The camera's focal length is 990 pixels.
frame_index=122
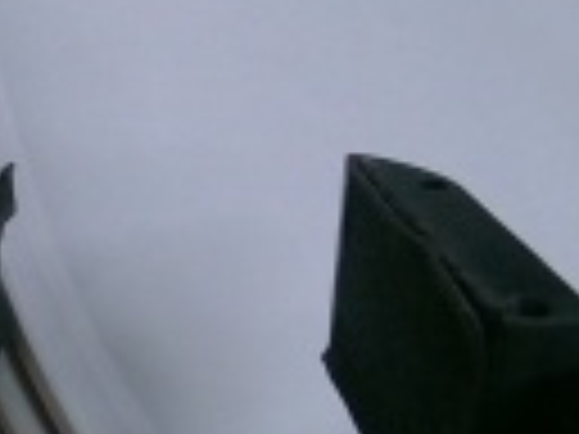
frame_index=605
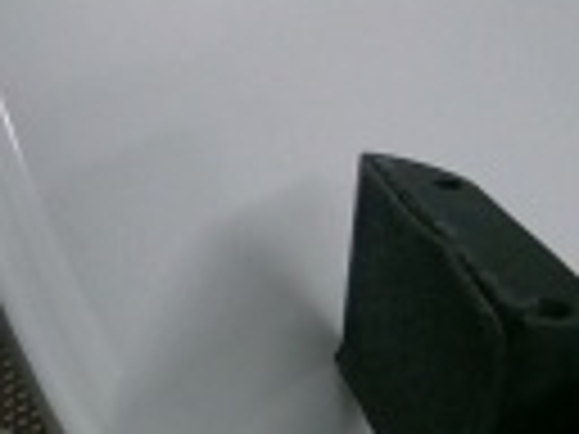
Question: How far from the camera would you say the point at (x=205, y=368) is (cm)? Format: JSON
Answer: {"result_cm": 9.8}

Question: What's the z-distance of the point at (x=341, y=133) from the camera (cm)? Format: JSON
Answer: {"result_cm": 14.3}

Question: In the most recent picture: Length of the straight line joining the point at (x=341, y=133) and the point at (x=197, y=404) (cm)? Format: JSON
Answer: {"result_cm": 5.9}

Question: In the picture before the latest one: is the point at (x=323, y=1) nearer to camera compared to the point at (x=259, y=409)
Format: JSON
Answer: {"result": false}

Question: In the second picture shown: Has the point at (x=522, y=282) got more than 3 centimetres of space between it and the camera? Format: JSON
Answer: {"result": true}

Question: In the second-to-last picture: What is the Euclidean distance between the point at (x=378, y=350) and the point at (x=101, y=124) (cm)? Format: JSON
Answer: {"result_cm": 6.9}

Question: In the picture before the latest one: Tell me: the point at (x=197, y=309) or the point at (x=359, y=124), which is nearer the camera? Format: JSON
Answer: {"result": "point at (x=197, y=309)"}

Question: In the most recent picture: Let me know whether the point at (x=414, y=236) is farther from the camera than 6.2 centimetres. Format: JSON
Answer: {"result": true}

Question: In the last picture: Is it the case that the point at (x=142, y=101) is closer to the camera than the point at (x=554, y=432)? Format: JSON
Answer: {"result": false}

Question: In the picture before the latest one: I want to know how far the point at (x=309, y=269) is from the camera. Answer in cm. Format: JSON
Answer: {"result_cm": 16.5}

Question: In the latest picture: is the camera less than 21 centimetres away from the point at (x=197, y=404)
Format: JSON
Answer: {"result": true}

